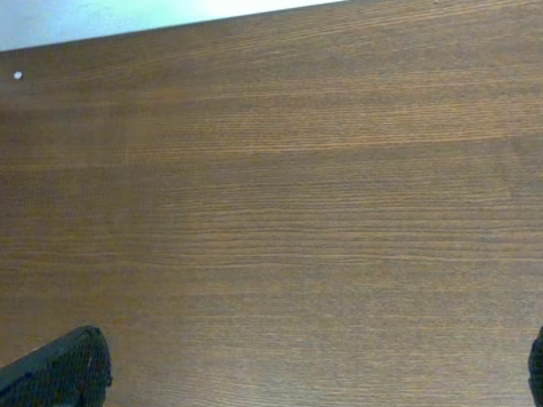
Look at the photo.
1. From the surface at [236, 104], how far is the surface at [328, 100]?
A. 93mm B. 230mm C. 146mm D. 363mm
A
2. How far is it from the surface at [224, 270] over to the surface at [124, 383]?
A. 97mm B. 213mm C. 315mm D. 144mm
D
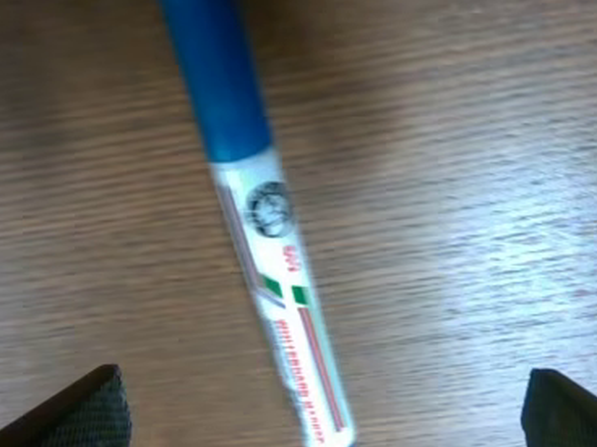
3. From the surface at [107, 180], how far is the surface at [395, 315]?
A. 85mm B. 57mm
A
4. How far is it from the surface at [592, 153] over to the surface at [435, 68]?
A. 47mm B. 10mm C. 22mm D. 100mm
A
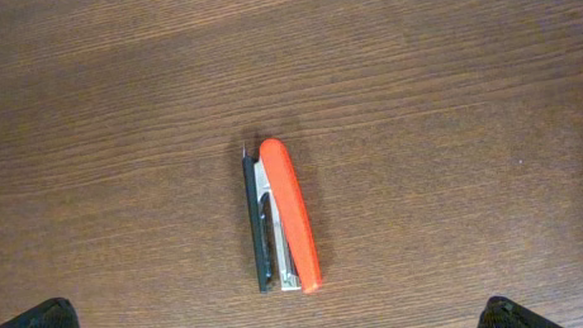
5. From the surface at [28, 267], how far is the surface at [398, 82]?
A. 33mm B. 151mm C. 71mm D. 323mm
D
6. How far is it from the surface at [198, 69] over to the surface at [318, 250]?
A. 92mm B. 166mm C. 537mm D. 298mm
B
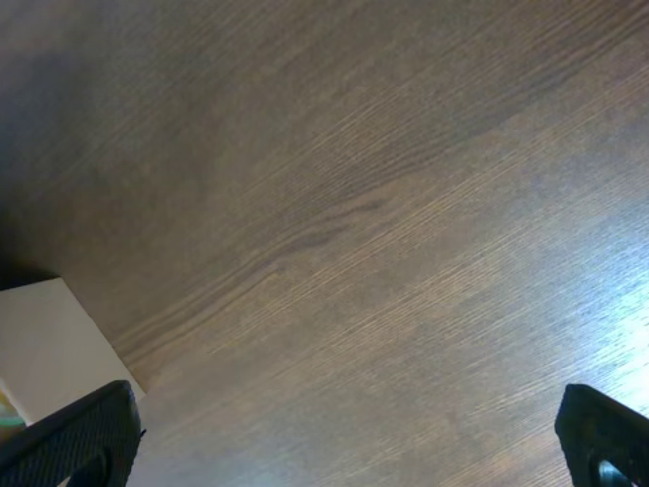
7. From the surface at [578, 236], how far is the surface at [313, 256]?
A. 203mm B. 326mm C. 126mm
A
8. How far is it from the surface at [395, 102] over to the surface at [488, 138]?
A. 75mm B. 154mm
A
